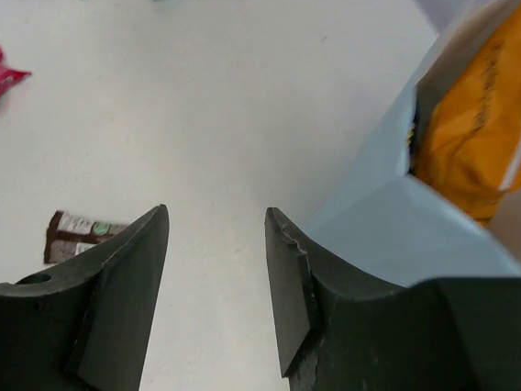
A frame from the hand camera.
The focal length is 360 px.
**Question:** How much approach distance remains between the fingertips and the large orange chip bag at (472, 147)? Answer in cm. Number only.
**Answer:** 8.5

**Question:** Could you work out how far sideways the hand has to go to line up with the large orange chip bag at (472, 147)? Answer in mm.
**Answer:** right 167

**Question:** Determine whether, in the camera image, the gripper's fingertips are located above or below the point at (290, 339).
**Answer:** above

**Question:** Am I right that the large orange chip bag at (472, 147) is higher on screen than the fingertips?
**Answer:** yes

